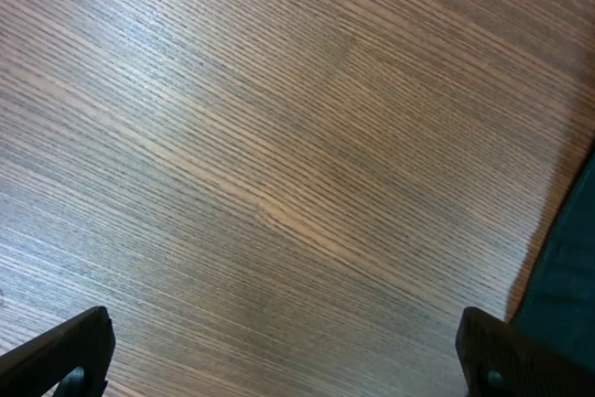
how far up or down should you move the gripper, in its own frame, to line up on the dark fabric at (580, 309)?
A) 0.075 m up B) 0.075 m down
B)

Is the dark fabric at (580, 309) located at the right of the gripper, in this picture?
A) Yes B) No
A)

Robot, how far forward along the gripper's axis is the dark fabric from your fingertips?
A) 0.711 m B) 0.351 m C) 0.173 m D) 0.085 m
D)

